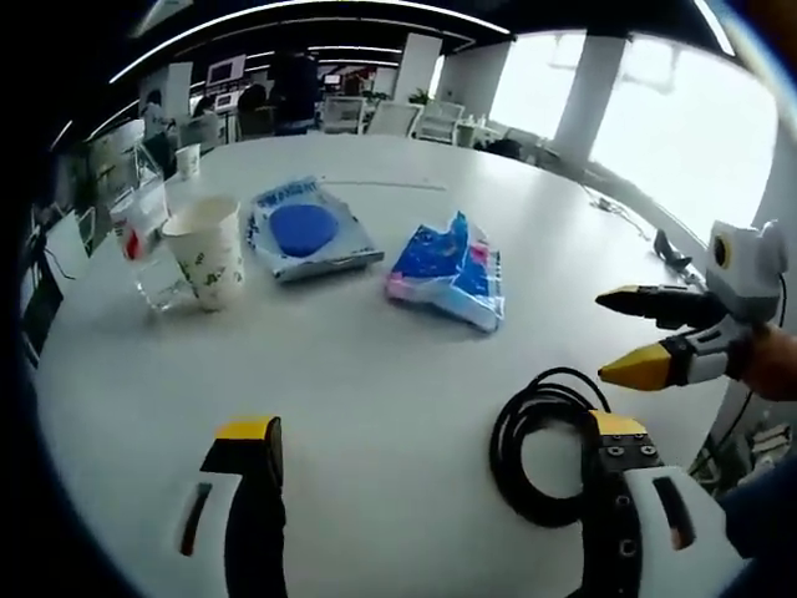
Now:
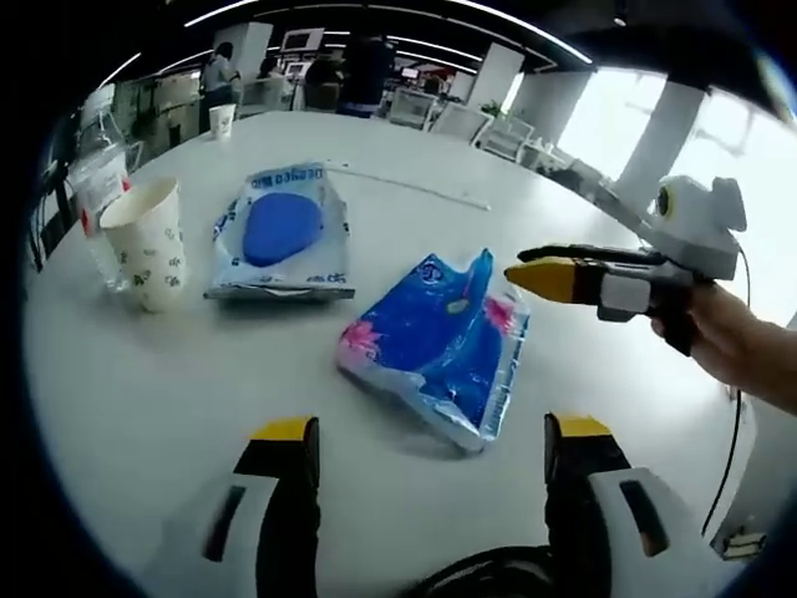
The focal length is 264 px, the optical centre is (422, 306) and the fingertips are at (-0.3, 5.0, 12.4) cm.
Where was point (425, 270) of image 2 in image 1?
[420, 236]
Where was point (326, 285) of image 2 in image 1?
[364, 253]
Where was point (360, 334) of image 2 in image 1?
[398, 277]
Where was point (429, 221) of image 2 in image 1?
[407, 205]
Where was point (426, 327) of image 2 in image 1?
[435, 266]
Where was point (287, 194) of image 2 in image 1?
[294, 206]
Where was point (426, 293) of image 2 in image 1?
[427, 249]
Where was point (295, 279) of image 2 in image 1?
[340, 255]
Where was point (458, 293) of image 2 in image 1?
[448, 244]
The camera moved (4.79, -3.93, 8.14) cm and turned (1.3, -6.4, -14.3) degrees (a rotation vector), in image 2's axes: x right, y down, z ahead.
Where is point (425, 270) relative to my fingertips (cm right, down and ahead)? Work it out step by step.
Same point in image 1: (420, 236)
Lens distortion: small
With the camera's turn undone = (420, 236) rotated by (-1.3, 6.4, 14.3) degrees = (466, 247)
Disparity in x = 466 - 425 = 41 px
Pixels from centre = 466 - 422 = 44 px
Depth = (focal length × move right - pixels from centre × move ahead) / disparity = (264 × 4.79 - 44 × 8.14) / 41 = (1264.56 - 358.16) / 41 = 906.4 / 41 = 22.1 cm
Right of the camera = (x - centre x) × depth / focal length = (425 - 422) × 22.1 / 264 = 0.3 cm
Down from the camera = (y - centre y) × depth / focal length = (270 - 306) × 22.1 / 264 = -3.0 cm
From the fingertips = (right, down, depth) - fingertips = (0.3, -3.0, 22.1) - (-0.3, 5.0, 12.4) = (0.6, -8.0, 9.7) cm
Is that point where the fingertips would close? no
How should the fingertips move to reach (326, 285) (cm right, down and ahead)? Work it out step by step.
Same point in image 1: (364, 253)
Lens distortion: small
With the camera's turn undone = (364, 253) rotated by (-1.3, 6.4, 14.3) degrees = (408, 251)
Disparity in x = 408 - 326 = 82 px
Pixels from centre = 408 - 422 = -14 px
Depth = (focal length × move right - pixels from centre × move ahead) / disparity = (264 × 4.79 - (-14) × 8.14) / 82 = (1264.56 - (-113.96)) / 82 = 1378.52 / 82 = 16.8 cm
Right of the camera ≈ -6.4 cm
Down from the camera ≈ -1.4 cm
From the fingertips = (right, down, depth) - fingertips = (-6.4, -1.4, 16.8) - (-0.3, 5.0, 12.4) = (-6.1, -6.4, 4.4) cm
Is that point where the fingertips would close? no
